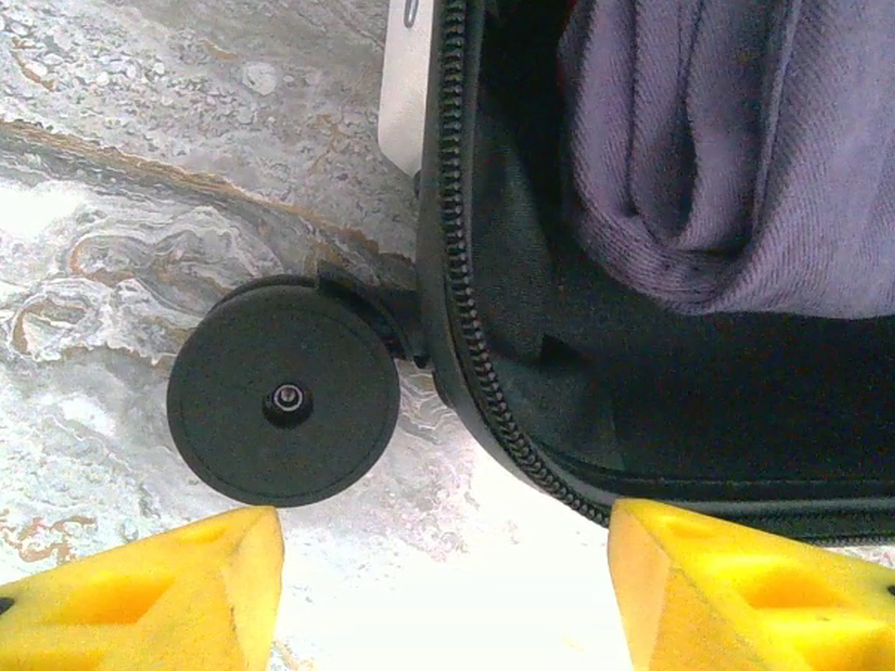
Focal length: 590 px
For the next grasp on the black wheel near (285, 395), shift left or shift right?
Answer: left
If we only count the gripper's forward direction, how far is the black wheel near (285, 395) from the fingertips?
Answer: 5.9cm
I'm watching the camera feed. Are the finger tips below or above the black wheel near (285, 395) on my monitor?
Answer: below
